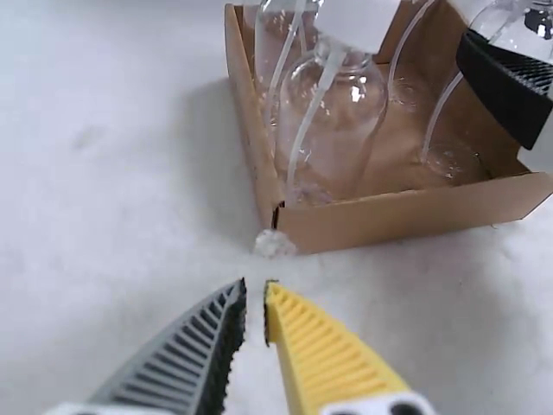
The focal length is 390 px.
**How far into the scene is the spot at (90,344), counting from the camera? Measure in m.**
It's roughly 0.174 meters from the lens.

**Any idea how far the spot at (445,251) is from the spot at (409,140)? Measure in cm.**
About 8.0 centimeters apart.

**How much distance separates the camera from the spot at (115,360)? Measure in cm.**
Maybe 17.1 centimeters.

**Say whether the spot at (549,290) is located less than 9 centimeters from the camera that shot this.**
no

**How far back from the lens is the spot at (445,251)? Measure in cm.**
It's about 21.2 centimeters away.

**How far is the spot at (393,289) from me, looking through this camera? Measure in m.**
I'd say 0.198 meters.

